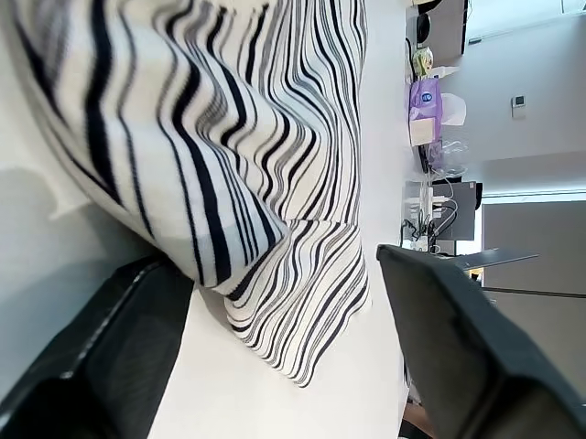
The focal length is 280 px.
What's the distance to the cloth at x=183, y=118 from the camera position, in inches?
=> 2.9 in.
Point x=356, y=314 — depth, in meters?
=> 0.197 m.
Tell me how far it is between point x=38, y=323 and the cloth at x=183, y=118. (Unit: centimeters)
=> 6.2 cm.
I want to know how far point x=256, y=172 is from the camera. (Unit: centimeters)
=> 10.5 cm.
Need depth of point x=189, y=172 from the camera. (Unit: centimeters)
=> 7.1 cm.
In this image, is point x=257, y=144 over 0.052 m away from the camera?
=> Yes.
